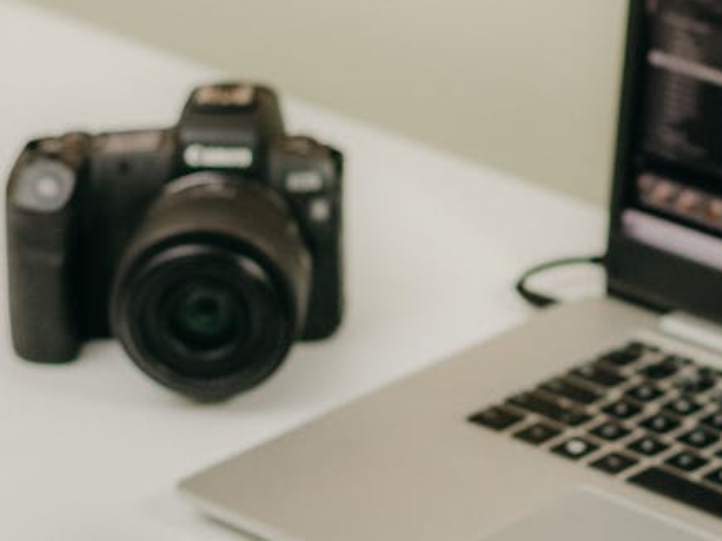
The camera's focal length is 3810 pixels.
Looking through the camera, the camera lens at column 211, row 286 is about 1.51 m away.
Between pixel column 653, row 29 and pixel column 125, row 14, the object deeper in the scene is pixel column 125, row 14.
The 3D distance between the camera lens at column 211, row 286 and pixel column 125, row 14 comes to 0.53 m.
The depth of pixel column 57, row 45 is 1.89 m.
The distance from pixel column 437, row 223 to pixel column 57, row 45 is 0.27 m.
